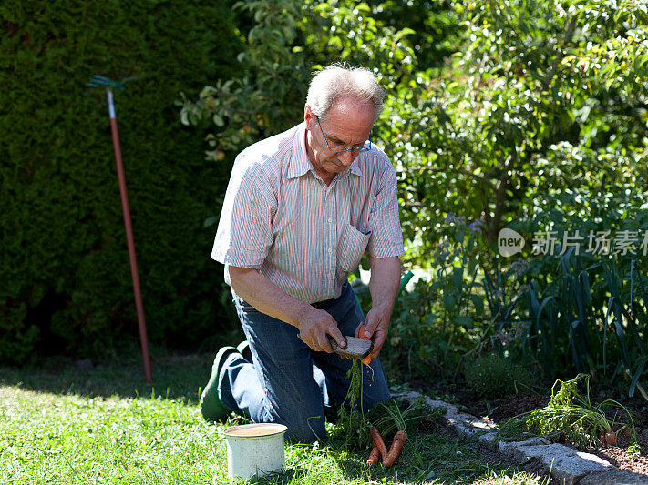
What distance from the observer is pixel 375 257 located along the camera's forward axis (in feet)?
8.67

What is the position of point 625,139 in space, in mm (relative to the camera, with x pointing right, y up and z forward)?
(2068, 706, 4559)

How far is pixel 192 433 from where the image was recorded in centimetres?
272

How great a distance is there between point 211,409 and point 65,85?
2.27m

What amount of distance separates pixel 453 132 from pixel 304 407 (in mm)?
2039

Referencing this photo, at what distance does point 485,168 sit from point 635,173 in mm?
877

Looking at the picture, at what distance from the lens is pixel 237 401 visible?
9.27 ft

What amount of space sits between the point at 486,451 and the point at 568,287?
957mm

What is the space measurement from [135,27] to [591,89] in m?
2.76

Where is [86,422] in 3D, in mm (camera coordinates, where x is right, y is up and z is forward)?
(-1007, -764, 2857)

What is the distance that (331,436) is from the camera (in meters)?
2.63

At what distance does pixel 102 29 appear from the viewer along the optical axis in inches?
161

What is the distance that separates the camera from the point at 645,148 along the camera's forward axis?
14.0 ft

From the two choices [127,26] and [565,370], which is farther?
[127,26]

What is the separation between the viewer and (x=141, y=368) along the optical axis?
4106mm

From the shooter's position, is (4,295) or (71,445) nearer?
(71,445)

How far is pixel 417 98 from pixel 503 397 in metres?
2.17

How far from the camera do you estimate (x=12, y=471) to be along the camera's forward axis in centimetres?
234

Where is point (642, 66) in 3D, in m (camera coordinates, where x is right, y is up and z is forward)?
(1.53, 0.85, 3.21)

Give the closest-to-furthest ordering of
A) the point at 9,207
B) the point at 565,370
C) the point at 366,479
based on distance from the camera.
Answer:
the point at 366,479 → the point at 565,370 → the point at 9,207

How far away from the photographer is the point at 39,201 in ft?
13.1

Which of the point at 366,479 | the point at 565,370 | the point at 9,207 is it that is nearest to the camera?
the point at 366,479

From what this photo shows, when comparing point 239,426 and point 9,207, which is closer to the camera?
point 239,426
